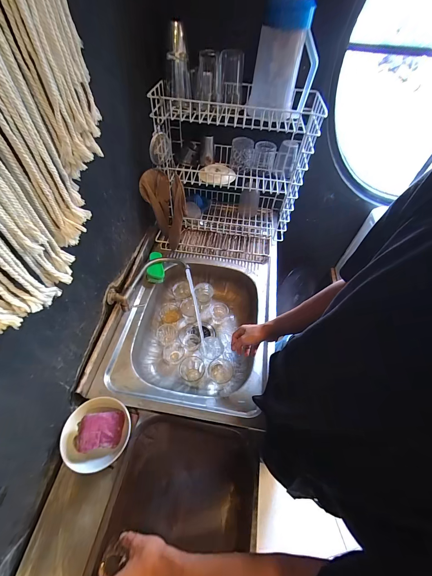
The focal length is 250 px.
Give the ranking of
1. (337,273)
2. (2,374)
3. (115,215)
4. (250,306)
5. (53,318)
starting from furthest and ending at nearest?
(337,273)
(250,306)
(115,215)
(53,318)
(2,374)

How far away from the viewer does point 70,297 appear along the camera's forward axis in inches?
20.91

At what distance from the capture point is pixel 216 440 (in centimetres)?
61.3

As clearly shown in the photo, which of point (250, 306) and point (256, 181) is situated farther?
point (250, 306)

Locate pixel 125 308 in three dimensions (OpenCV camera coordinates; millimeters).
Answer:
(-267, 59, 728)

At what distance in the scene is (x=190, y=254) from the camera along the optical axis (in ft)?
3.16

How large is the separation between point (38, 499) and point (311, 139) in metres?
1.13

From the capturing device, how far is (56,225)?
38.2 centimetres

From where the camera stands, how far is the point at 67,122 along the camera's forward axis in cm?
35.3

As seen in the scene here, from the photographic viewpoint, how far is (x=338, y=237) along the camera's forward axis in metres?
1.13

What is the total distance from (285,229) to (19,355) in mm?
892

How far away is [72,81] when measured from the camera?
1.094 ft

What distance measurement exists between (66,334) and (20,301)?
0.788ft

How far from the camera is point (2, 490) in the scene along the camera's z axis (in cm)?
42.7

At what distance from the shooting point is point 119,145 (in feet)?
2.08

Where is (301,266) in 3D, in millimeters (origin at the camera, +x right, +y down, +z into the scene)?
(429, -109, 1242)

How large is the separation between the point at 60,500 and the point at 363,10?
4.959 feet

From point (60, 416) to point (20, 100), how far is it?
1.972 ft

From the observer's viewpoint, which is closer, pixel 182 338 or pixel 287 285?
pixel 182 338

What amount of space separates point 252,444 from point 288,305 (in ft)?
3.06

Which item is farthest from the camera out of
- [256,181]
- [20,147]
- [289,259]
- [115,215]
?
[289,259]

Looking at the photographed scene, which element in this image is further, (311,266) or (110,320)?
(311,266)

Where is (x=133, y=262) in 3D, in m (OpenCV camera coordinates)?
(-0.279, -0.085, 0.835)
